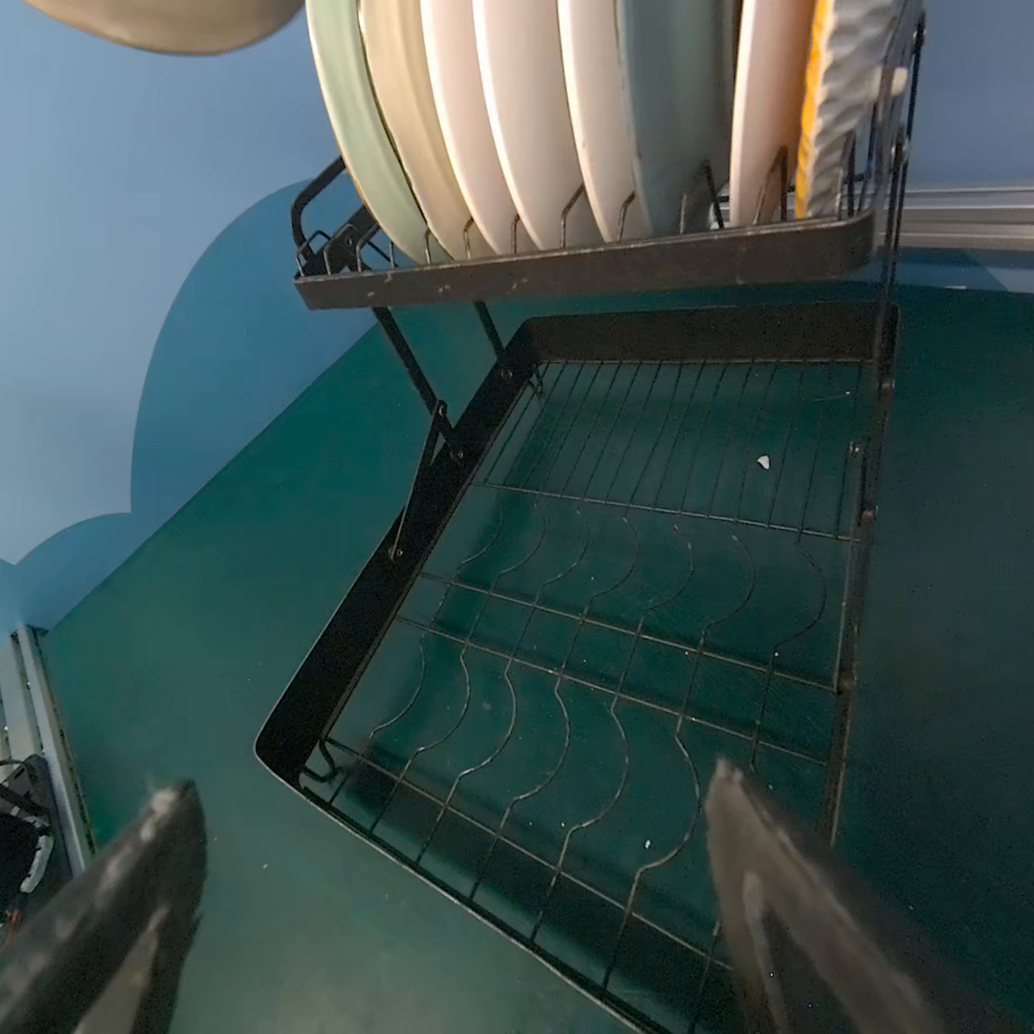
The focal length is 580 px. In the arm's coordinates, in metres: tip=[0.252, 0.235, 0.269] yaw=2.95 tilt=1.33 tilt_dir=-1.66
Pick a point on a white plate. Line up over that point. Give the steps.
White plate: pixel (519, 45)
Spot straight below the gripper: (655, 1032)
Error right in the image ≈ 0.053 m (as if seen from straight overhead; perspective puts the point's pixel left of the landing spot)
Error up in the image ≈ 0.185 m
Image right, in the arm's axes = (cos(yaw), sin(yaw)) = (cos(2.95), sin(2.95)) = (-0.982, 0.190)
Image up, in the arm's axes = (-sin(yaw), cos(yaw)) = (-0.190, -0.982)
Move = error right × image right + error up × image up = 0.053 × (-0.982, 0.190) + 0.185 × (-0.190, -0.982) = (-0.087, -0.172) m
Goal = tip + move = (0.252, 0.235) + (-0.087, -0.172) = (0.165, 0.063) m
Length of the move = √((-0.087)² + (-0.172)²) = 0.193 m
Lined up already (within 0.02 m)? 0.193 ≥ 0.02, so no
